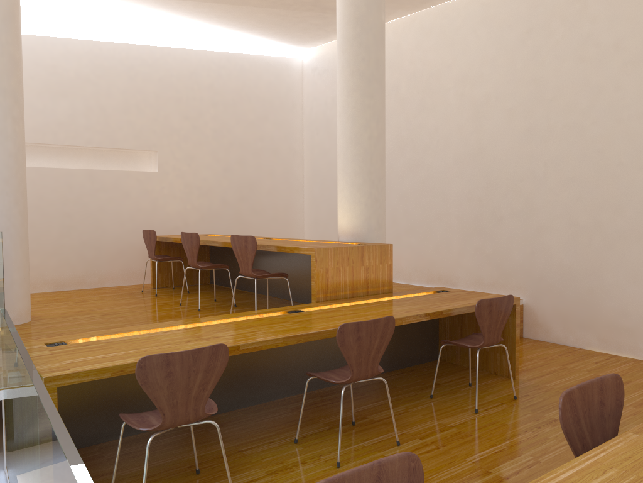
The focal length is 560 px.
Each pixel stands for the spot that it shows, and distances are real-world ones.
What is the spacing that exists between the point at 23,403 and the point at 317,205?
6.42 m

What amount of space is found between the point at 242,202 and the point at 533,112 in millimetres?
3971

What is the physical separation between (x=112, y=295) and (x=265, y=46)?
4176mm

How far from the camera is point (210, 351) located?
2.25 m

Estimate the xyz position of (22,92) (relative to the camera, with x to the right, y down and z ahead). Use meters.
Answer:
(-2.37, -1.18, 4.43)

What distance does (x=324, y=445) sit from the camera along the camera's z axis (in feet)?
9.67

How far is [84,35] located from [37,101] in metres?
1.01

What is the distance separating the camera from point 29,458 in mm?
1682

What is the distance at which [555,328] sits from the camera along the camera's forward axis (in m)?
5.20

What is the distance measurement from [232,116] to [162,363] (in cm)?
585

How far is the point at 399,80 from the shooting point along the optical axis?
6.67m

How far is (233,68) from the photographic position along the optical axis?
7.52 meters

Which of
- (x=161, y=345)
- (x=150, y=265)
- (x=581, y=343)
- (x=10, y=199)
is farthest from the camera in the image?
(x=150, y=265)

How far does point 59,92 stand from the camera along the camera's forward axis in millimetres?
6213

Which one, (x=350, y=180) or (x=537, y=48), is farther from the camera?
(x=537, y=48)

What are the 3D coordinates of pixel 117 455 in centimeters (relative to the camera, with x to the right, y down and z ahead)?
(-87, 91, 238)

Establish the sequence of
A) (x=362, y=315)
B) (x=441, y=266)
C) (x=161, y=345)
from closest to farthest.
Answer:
(x=161, y=345), (x=362, y=315), (x=441, y=266)

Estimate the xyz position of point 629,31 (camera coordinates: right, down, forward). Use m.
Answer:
(2.54, -1.73, 4.59)

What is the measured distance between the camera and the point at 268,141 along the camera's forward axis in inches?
311

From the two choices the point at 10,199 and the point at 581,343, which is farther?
the point at 581,343

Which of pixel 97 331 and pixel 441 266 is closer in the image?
pixel 97 331

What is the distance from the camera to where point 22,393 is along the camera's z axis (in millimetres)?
1812

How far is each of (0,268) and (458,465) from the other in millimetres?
2421
